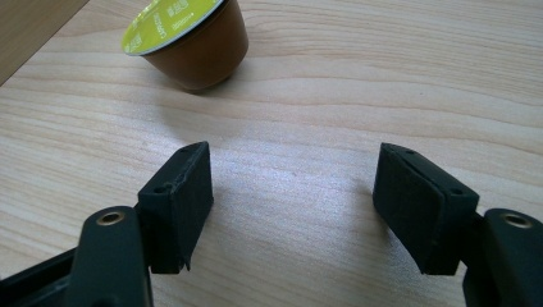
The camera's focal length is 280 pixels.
farther item, the spot at pixel (x=40, y=27) vs the spot at pixel (x=267, y=134) - The spot at pixel (x=40, y=27)
measured depth of the spot at pixel (x=235, y=278) - 9.2 cm
3D distance between the spot at pixel (x=350, y=100) and the spot at pixel (x=40, y=27) - 16.2 cm
the spot at pixel (x=258, y=172) / the spot at pixel (x=235, y=278) distance - 4.0 cm
